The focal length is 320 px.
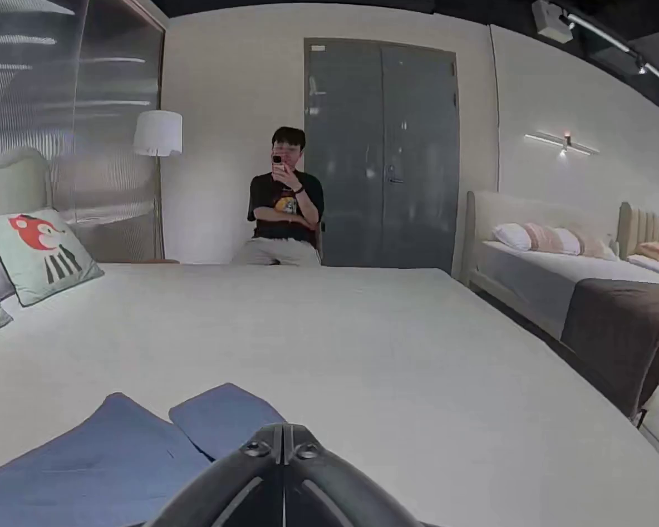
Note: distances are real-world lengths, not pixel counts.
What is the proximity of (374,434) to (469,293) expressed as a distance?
2.549ft

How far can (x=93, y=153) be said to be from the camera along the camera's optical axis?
1648 millimetres

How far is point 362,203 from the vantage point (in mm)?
2841

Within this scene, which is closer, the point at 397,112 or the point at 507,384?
the point at 507,384

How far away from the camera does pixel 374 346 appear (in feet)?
2.028

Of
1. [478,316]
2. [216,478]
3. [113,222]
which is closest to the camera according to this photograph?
[216,478]

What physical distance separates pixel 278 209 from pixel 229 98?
5.167 feet

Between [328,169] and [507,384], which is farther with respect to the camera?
[328,169]

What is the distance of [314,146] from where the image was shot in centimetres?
270.9

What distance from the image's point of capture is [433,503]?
0.255 meters

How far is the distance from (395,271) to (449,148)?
2.055 m

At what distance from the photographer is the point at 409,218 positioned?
288.8 centimetres

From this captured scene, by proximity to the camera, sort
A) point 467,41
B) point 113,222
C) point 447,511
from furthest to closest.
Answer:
point 467,41, point 113,222, point 447,511

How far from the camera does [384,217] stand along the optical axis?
287.9 cm

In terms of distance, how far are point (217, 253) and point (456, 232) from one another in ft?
7.509

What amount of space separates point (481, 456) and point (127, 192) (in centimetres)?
262.8

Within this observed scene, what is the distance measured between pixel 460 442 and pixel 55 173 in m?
2.107

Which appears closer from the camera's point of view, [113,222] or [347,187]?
[113,222]

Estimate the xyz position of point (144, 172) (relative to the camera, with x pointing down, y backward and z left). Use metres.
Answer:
(-0.823, -2.348, 1.563)

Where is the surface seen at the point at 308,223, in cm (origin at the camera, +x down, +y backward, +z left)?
(-22.8, -178.8, 11.6)

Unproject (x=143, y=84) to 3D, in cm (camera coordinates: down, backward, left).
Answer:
(-163.5, -220.0, 157.3)

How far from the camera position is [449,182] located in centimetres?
282.5

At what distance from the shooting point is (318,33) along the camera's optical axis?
247.6 centimetres
